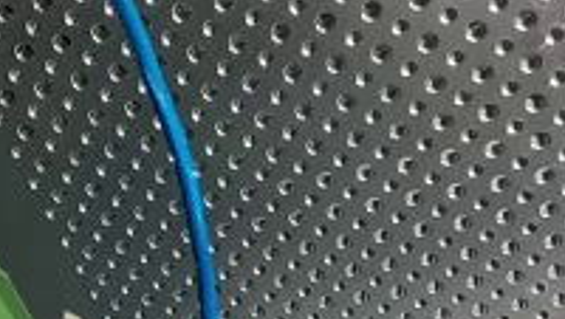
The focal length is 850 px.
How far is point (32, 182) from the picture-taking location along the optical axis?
442 millimetres

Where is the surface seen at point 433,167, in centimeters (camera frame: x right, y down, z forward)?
(7.2, 0.4, 41.3)

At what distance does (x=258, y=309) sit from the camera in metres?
0.480

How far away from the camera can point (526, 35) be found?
0.373m

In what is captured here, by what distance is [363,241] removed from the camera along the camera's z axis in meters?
0.442

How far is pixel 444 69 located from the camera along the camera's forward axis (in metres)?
0.385

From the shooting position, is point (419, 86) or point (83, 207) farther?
point (83, 207)

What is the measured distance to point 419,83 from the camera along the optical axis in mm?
389

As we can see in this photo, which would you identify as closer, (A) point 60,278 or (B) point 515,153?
(B) point 515,153

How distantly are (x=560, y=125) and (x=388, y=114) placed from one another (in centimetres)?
7.6

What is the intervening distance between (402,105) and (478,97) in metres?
0.033

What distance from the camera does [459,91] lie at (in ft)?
1.279

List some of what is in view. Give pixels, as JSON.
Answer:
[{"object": "blue cable", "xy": [173, 125]}]

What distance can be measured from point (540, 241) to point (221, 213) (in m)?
0.161

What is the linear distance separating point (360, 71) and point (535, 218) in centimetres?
11.7

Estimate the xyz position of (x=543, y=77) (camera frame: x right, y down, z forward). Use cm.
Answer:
(11.3, -3.5, 38.2)

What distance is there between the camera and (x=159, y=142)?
419 millimetres

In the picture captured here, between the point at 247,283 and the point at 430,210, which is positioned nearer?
the point at 430,210
